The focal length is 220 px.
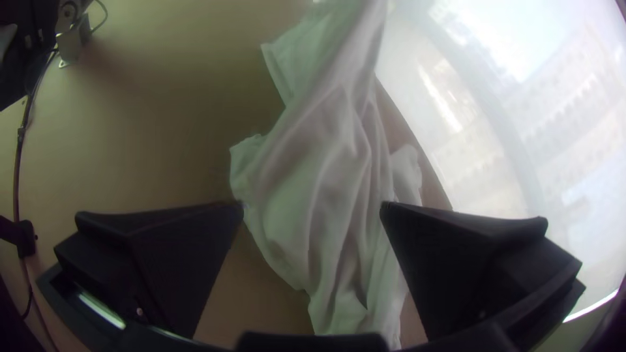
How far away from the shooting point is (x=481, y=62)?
474 millimetres

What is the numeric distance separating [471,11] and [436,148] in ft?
1.525

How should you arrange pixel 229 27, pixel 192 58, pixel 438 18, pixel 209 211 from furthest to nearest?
pixel 438 18, pixel 229 27, pixel 192 58, pixel 209 211

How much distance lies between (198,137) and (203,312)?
0.686ft

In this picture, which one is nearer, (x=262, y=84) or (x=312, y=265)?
(x=312, y=265)

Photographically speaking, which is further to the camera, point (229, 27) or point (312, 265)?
point (229, 27)

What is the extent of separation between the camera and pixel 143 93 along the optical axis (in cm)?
24.6

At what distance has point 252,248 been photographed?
0.226 meters

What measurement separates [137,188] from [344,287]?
24.8cm

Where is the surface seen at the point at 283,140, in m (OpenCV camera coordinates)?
(-0.025, -0.007, 0.187)

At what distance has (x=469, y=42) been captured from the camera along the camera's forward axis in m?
0.486

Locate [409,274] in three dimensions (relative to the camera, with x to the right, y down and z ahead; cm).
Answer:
(3.9, 5.2, 7.6)

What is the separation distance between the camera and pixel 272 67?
37.4 cm

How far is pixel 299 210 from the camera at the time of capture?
0.182 meters

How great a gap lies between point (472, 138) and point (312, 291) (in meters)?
0.621

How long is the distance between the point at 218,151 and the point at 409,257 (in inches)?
9.77

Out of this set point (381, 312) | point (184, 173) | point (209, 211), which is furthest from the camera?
point (184, 173)

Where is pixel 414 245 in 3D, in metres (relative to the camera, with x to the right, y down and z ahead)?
(0.038, 0.037, 0.074)

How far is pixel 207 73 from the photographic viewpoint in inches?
12.33

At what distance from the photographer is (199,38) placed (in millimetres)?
343

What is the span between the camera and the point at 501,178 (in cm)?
48.2

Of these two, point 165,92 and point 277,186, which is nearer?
point 277,186

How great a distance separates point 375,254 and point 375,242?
13 mm
